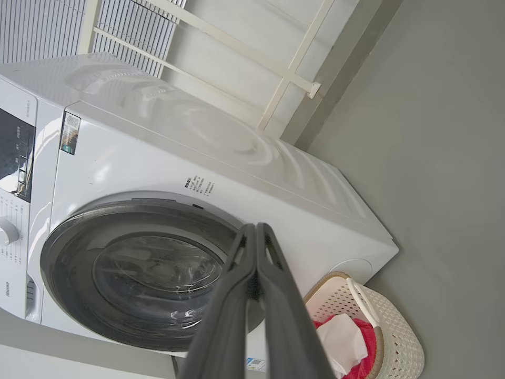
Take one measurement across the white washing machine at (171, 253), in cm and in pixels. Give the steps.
Physical size ≈ 65.2 cm
Edges: (153, 349), (202, 101)
Size in pixels = sqrt((202 - 153)^2 + (349 - 101)^2) = 253 px
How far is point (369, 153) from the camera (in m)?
0.798
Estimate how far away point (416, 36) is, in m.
0.794
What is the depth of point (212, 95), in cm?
121.5
